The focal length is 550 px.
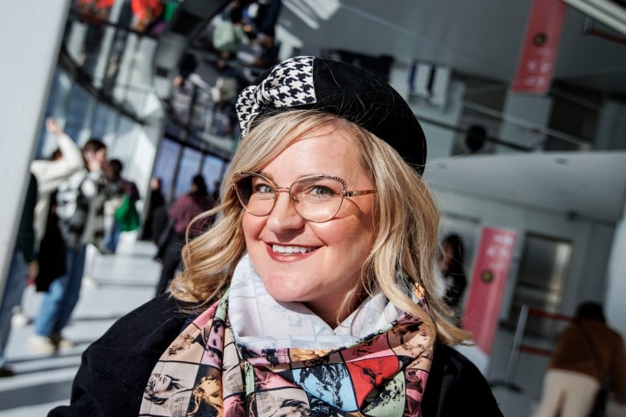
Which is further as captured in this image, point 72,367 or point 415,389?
point 72,367

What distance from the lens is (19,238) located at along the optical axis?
136 inches

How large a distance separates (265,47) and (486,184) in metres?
11.5

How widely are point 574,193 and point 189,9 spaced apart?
463 inches

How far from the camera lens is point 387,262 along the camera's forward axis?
1337 mm

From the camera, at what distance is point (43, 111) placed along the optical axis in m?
1.82

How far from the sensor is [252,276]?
52.9 inches

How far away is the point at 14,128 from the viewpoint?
5.77 feet

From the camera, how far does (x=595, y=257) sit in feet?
54.0

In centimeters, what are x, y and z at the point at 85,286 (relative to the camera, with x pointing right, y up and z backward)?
(-284, -98, -688)

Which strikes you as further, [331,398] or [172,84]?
[172,84]

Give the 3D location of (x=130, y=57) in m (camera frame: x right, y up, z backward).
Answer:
(-1.46, 1.21, -4.41)

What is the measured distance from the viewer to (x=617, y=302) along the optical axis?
13.9 feet

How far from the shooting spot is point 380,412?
117 cm

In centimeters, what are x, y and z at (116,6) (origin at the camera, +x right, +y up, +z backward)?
(-142, 146, -399)

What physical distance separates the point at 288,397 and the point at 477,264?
17.9 ft

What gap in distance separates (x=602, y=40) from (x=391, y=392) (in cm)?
501

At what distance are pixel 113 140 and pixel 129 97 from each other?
537mm

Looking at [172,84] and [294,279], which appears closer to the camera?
[294,279]

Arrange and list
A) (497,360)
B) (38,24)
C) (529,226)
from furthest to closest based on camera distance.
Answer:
1. (529,226)
2. (497,360)
3. (38,24)

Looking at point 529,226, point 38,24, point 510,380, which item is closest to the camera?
point 38,24

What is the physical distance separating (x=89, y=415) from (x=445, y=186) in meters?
15.2

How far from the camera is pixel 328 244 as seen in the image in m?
1.23
